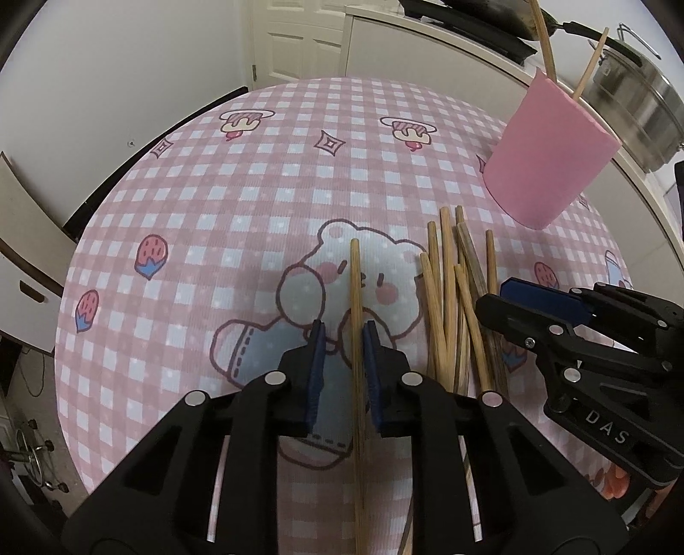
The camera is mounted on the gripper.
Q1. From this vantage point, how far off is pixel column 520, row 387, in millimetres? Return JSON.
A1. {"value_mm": 118}

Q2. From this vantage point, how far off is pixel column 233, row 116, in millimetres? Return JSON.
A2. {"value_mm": 203}

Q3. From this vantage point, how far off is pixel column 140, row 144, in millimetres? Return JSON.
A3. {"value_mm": 973}

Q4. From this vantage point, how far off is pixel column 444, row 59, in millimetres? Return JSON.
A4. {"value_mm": 322}

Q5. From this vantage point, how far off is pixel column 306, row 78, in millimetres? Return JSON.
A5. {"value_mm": 1070}

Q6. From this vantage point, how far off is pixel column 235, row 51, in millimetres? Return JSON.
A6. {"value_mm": 1037}

